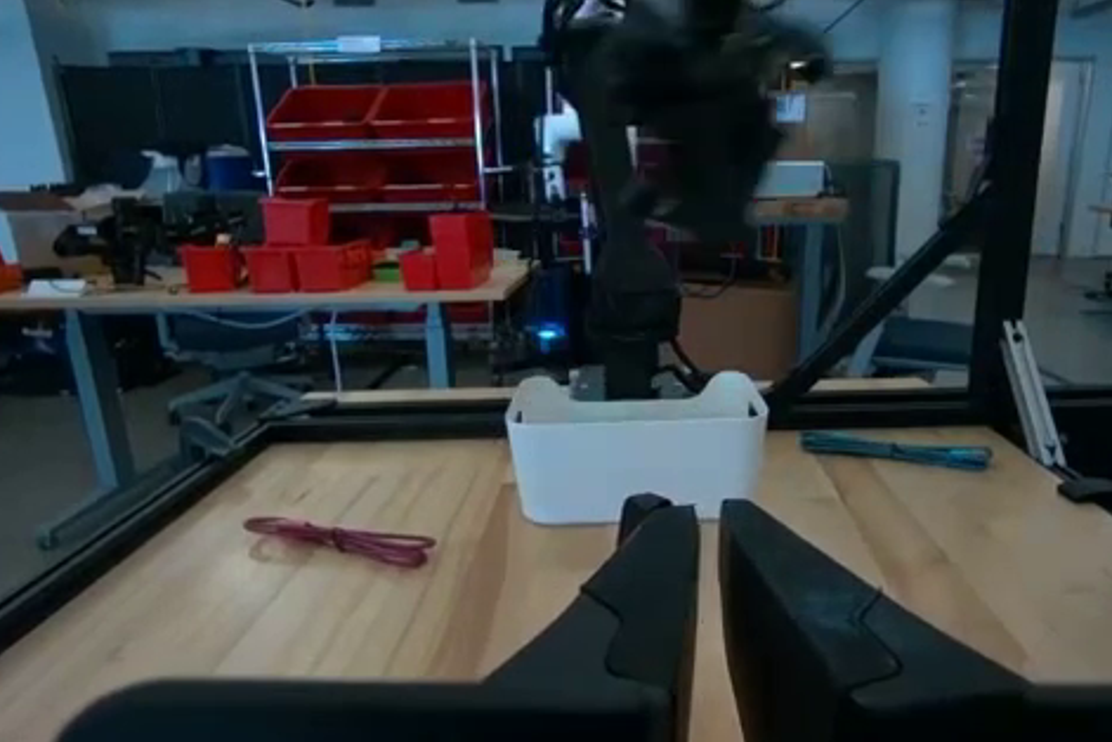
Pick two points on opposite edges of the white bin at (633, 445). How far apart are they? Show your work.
Physical size ≈ 18.4 cm
Edge pixels: (511, 451), (764, 445)
Apparent size = √((764 - 511)² + (451 - 445)²) = 253 px
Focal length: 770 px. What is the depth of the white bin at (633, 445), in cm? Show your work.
Depth = focal length × physical size / apparent size = 770 × 18.4 / 253 = 56.0 cm
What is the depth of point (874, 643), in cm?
6.6
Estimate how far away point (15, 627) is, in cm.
44.6
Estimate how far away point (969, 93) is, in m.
4.67
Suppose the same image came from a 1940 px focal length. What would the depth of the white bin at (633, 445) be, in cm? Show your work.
Depth = focal length × physical size / apparent size = 1940 × 18.4 / 253 = 141.1 cm
